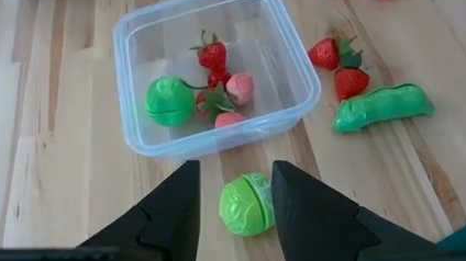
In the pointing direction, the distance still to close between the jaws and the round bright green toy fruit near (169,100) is 0.237 meters.
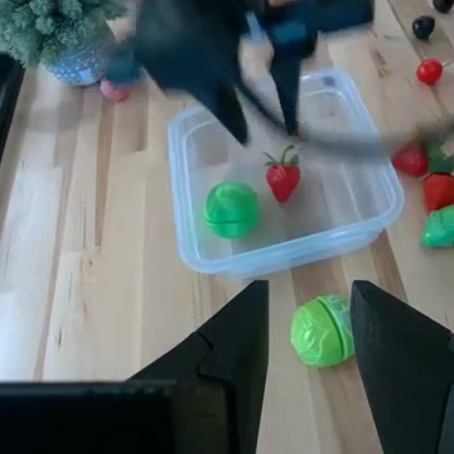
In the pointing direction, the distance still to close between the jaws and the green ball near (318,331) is 0.153 meters.
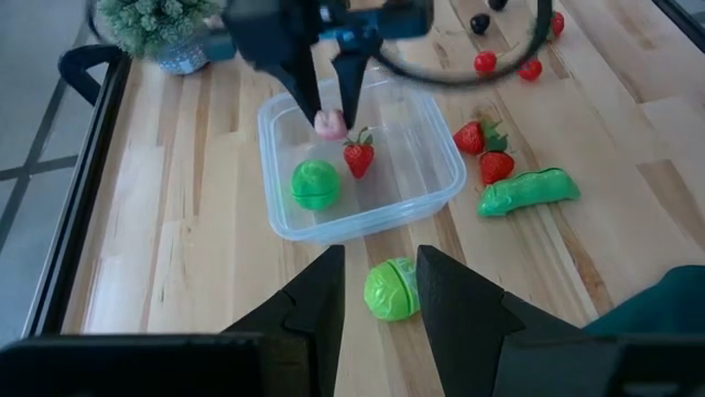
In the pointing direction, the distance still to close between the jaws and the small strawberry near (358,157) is 0.261 meters.
